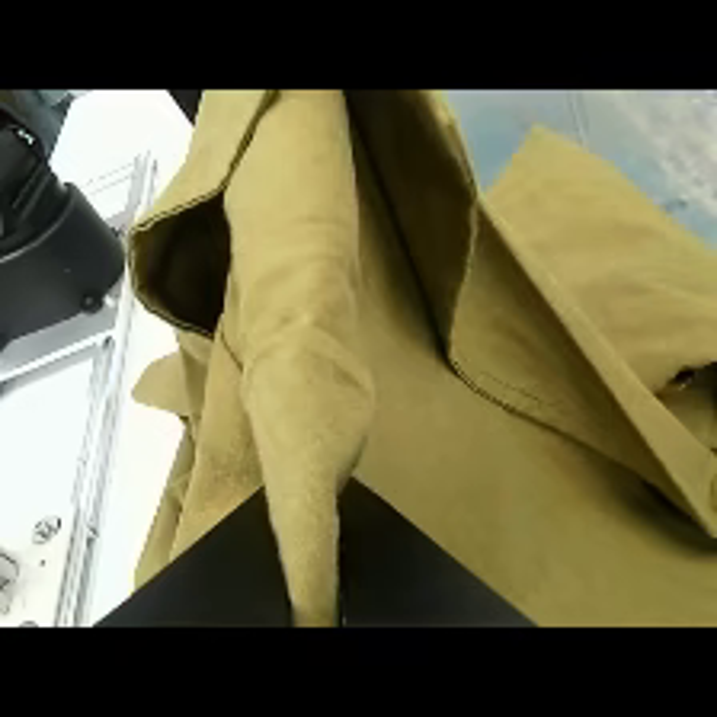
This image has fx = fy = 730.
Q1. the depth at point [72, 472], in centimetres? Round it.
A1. about 53cm

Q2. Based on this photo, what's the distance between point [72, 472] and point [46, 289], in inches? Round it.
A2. about 8in

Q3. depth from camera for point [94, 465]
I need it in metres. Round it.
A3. about 0.52m

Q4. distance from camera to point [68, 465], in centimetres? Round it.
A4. about 53cm

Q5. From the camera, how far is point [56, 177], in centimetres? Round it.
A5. about 65cm

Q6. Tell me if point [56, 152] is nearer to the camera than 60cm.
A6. no

